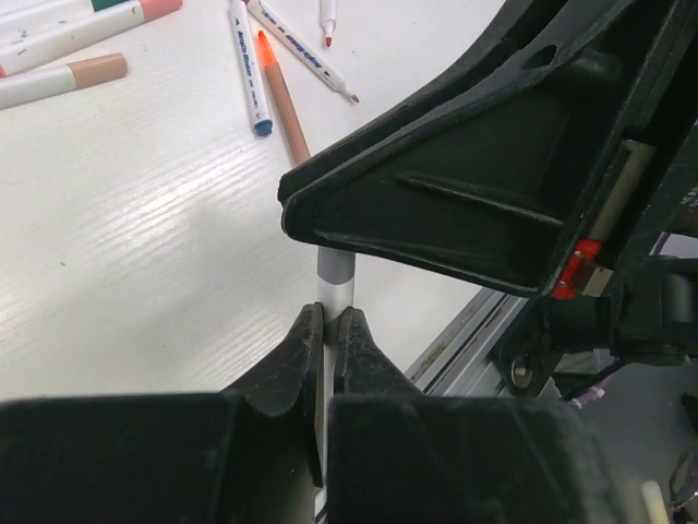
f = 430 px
Between the spot at (488,202) and the spot at (70,186), the greater distance from the camera belongs to the spot at (70,186).
The camera's distance to the spot at (274,130) comes out to 30 cm.
With the spot at (407,155) set to zero depth, the spot at (229,174) sits at 16 cm.
By my estimate, the spot at (406,210) is 12 cm from the camera.
The real-world distance between the spot at (488,202) and the spot at (406,210) is approximately 2 cm.
